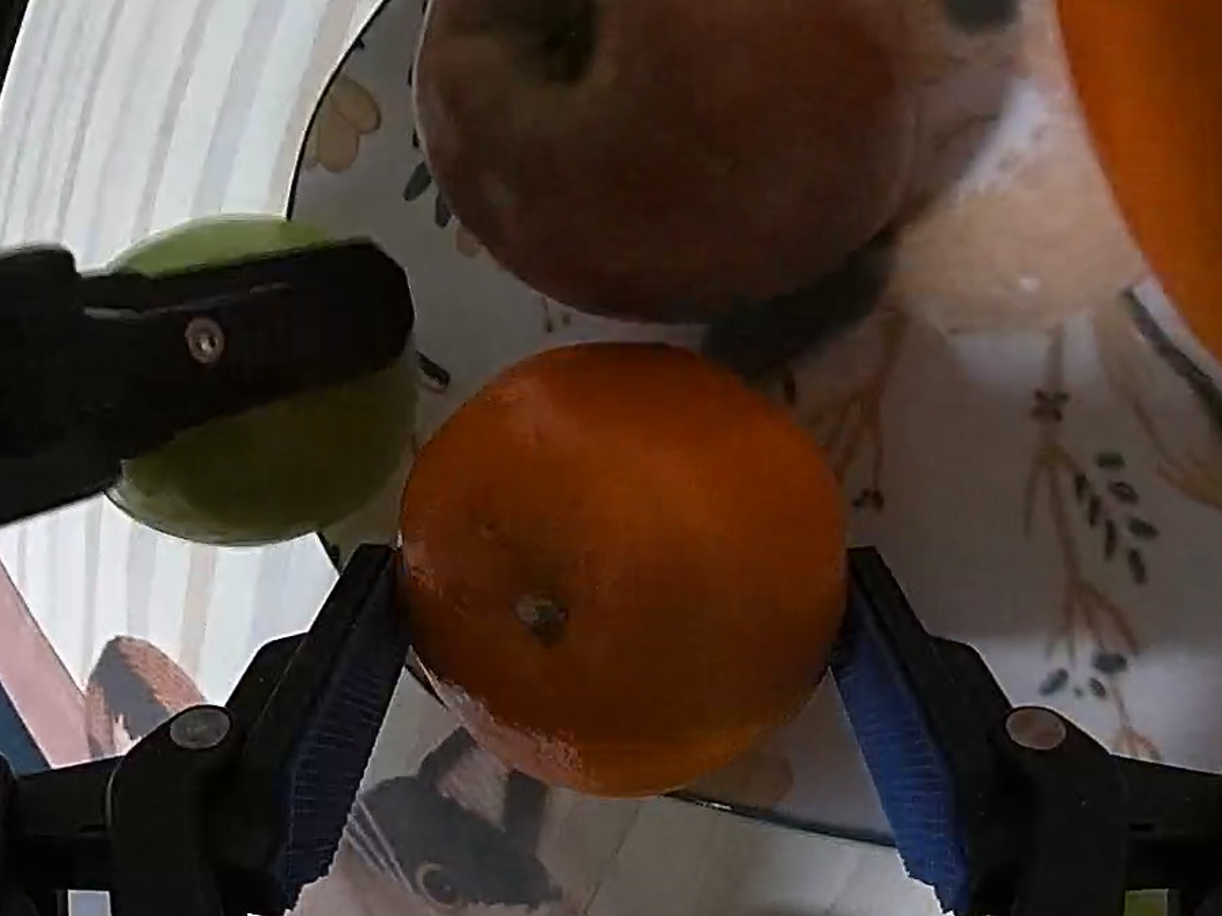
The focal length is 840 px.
The real-world width of the orange near (621, 567) is close to six centimetres.
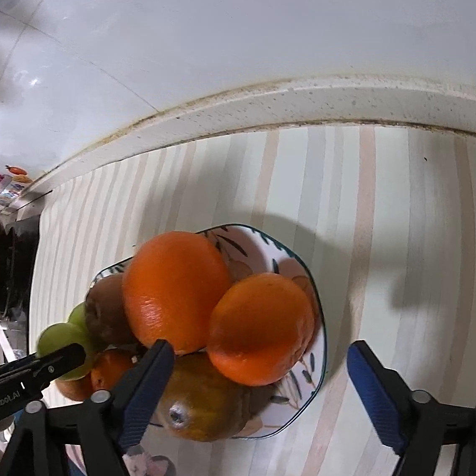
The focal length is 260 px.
The real-world width of the smaller orange near (261, 329) is close to six centimetres.
